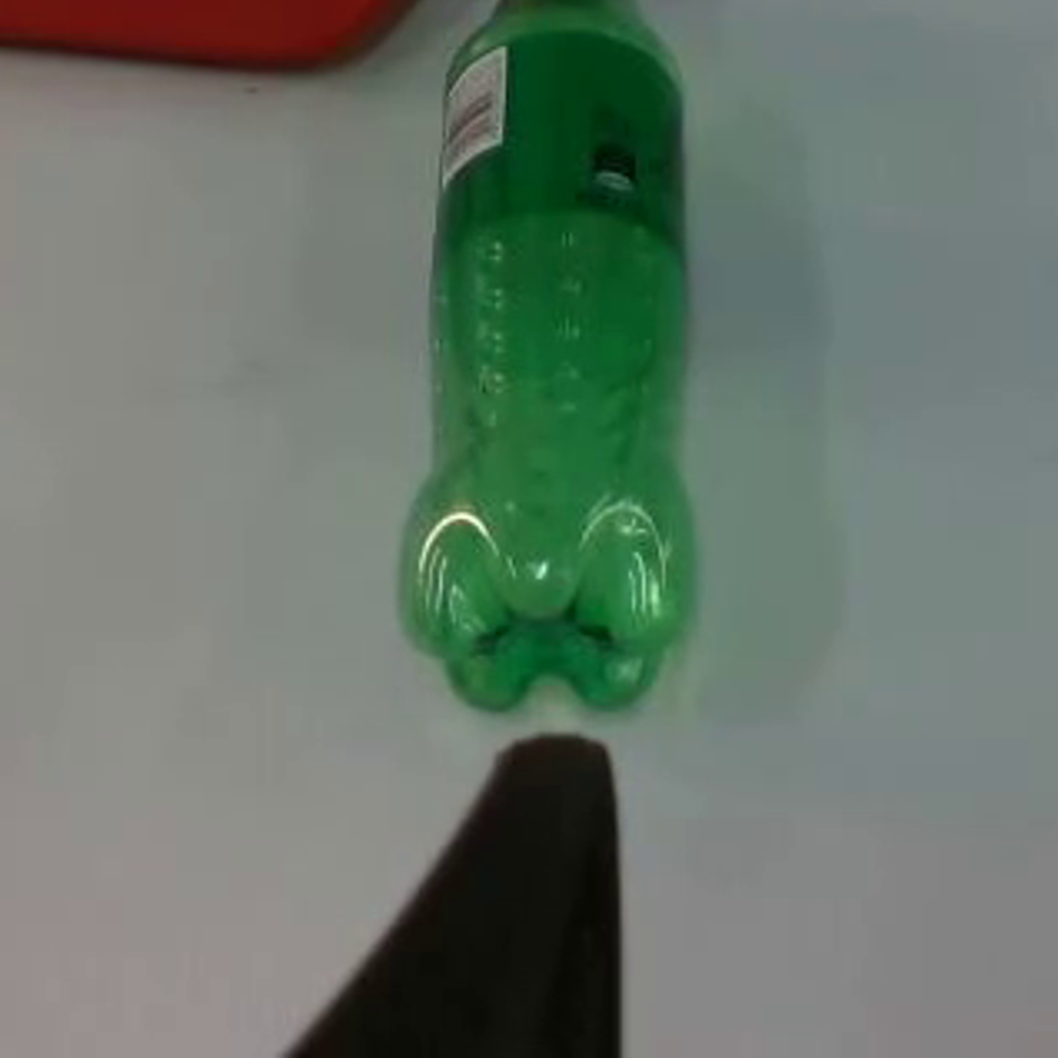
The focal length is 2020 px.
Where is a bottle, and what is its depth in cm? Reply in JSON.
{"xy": [550, 533], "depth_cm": 40.8}
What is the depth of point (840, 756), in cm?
43.2
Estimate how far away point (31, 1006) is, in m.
0.401
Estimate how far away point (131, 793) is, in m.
0.429
